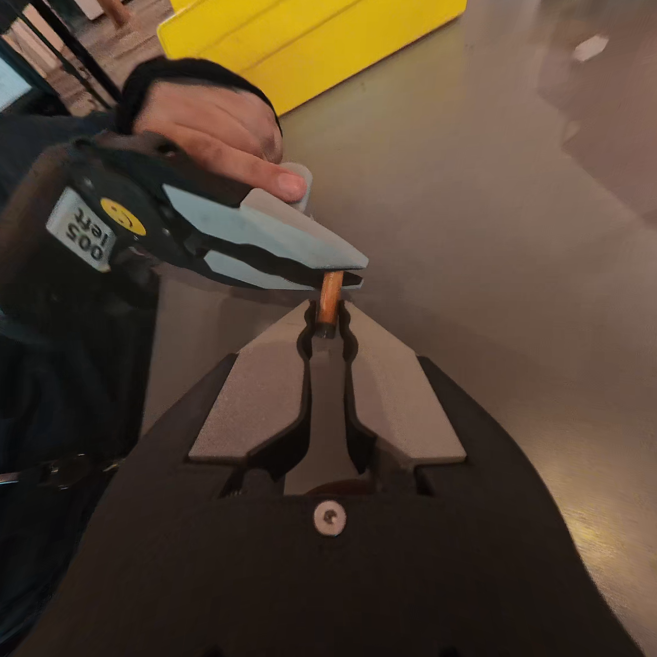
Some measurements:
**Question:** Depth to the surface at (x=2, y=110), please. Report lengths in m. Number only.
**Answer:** 0.463

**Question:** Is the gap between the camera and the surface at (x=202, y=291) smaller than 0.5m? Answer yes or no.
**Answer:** yes

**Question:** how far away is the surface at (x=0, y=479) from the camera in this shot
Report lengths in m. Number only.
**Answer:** 0.230

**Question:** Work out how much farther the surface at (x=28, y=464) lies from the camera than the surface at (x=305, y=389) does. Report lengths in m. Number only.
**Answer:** 0.166

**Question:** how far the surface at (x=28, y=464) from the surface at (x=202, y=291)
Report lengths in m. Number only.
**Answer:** 0.222

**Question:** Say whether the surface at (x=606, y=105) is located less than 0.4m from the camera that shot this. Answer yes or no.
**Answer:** yes

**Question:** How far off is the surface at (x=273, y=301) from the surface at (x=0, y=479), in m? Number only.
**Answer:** 0.274

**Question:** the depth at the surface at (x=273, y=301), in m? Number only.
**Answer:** 0.215

